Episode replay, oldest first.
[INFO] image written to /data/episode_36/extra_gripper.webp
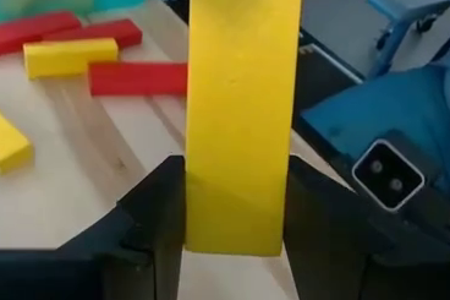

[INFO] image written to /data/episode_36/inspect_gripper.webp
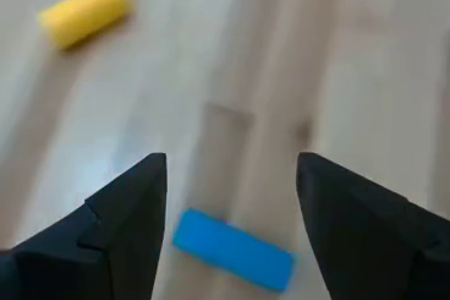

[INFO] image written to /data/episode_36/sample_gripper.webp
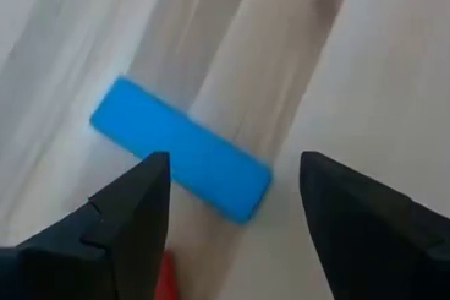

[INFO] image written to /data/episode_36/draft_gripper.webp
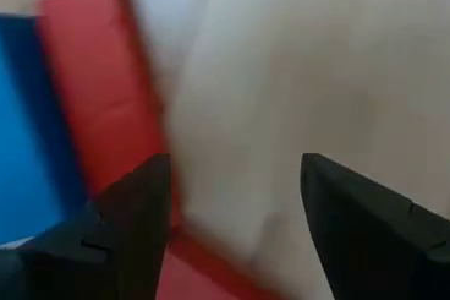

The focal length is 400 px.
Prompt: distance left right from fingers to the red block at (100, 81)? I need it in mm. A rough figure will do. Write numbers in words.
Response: Left by thirty-seven millimetres.

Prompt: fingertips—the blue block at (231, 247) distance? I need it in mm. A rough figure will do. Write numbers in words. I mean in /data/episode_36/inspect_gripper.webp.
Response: One hundred fifty millimetres.

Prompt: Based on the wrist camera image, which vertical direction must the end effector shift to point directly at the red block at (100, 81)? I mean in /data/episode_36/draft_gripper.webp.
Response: Up.

